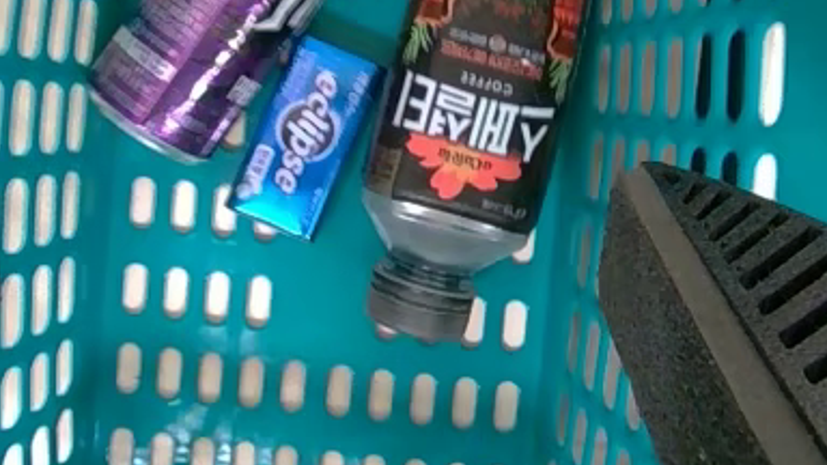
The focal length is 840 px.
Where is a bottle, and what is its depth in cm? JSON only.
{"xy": [479, 82], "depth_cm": 28.7}
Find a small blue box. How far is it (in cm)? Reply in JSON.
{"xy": [321, 104], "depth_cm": 33.0}
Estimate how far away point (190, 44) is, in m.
0.30
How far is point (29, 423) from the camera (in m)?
0.31
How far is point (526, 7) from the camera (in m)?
0.29
